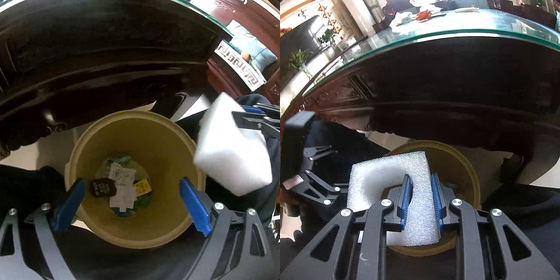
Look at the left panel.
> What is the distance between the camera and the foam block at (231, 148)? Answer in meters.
0.077 meters
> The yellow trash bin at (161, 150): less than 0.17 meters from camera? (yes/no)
no
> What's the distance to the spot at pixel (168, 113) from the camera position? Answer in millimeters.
467 millimeters
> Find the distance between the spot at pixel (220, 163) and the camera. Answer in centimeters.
8.3 centimeters
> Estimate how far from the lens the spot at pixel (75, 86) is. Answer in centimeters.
17.7 centimeters
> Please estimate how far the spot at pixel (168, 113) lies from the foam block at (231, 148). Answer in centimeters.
40.4 centimeters
